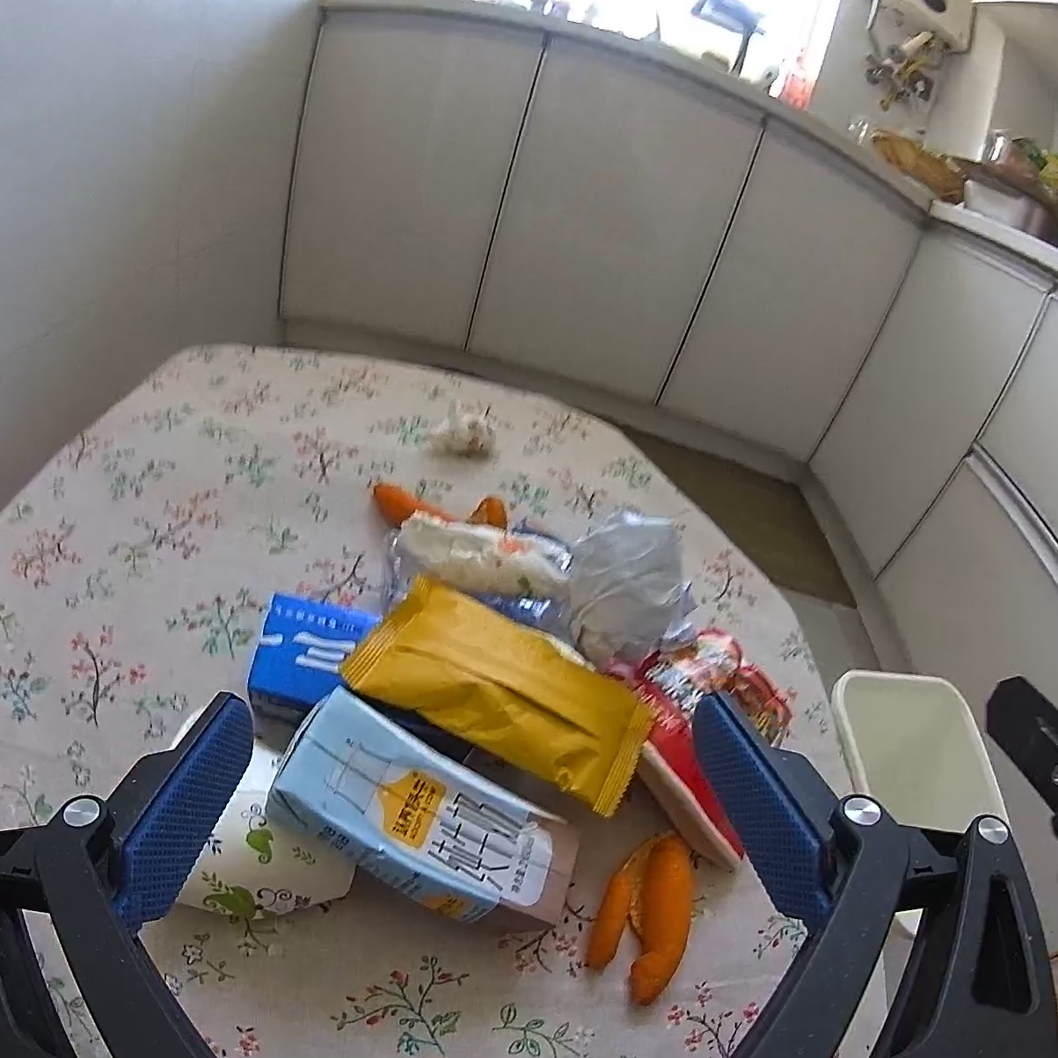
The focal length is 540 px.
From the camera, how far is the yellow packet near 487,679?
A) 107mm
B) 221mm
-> B) 221mm
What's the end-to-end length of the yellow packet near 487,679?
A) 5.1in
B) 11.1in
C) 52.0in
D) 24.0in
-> A) 5.1in
